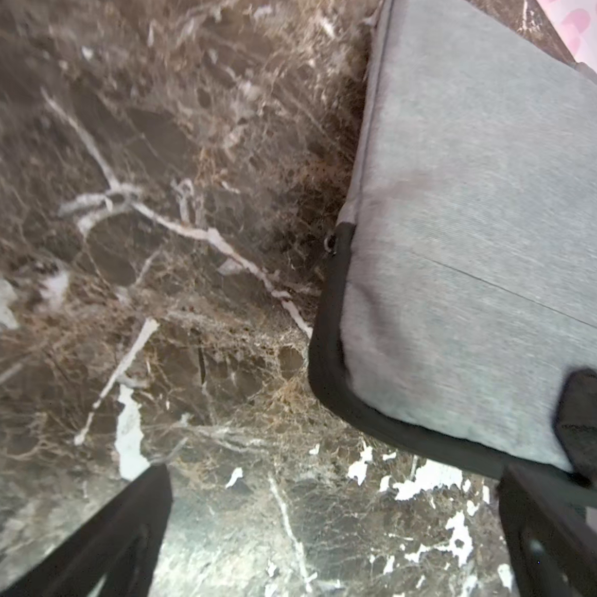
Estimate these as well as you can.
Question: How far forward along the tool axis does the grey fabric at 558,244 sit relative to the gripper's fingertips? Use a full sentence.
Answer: The axial distance from the jaws to the grey fabric at 558,244 is 4.6 inches.

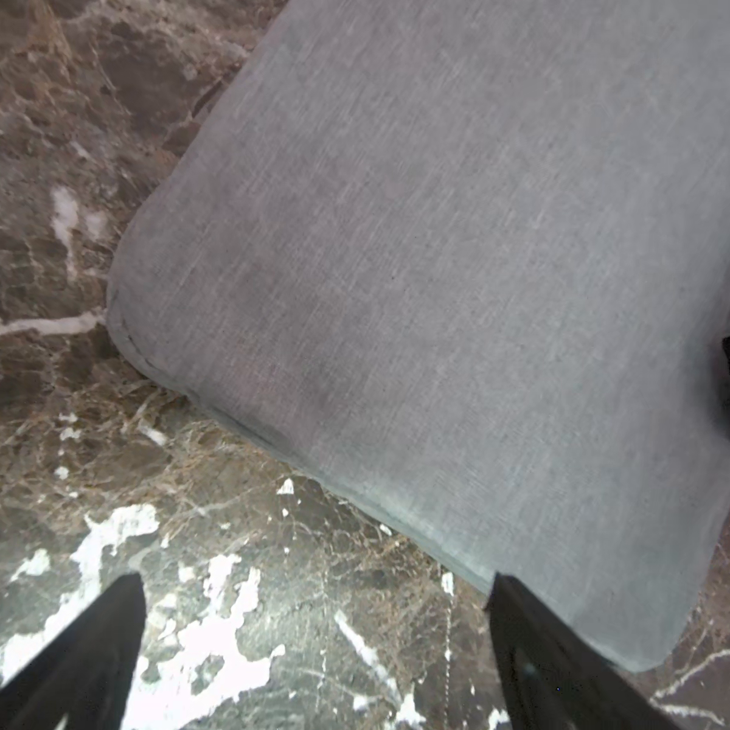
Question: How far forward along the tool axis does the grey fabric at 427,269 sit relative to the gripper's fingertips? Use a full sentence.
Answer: The axial distance from the jaws to the grey fabric at 427,269 is 3.3 inches.

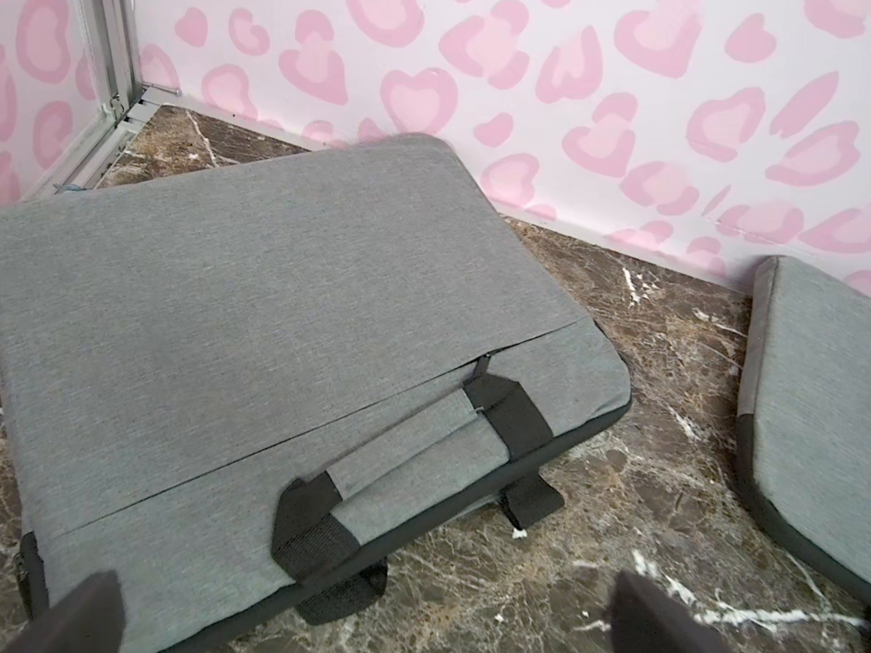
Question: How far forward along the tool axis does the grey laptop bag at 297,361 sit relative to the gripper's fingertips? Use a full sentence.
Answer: The axial distance from the jaws to the grey laptop bag at 297,361 is 8.3 inches.

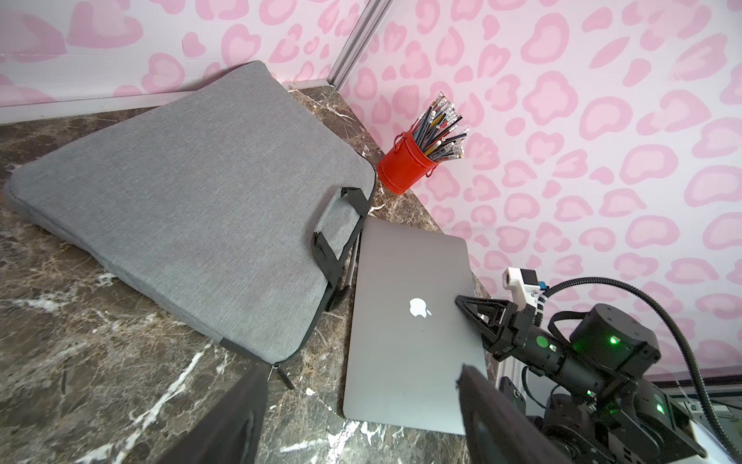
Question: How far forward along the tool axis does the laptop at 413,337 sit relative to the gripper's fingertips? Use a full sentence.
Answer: The axial distance from the jaws to the laptop at 413,337 is 8.9 inches.

